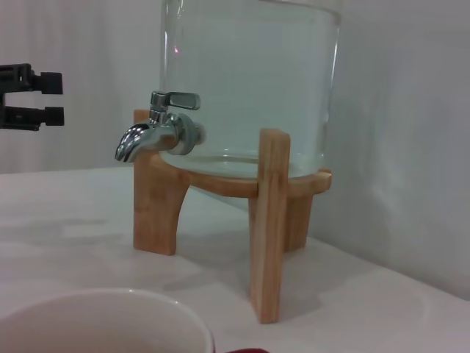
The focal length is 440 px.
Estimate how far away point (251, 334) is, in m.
0.325
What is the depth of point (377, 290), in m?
0.416
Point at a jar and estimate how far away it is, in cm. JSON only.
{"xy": [257, 58], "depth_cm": 33.2}
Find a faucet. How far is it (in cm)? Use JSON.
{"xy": [172, 132], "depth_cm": 34.1}
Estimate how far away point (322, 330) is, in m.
0.337
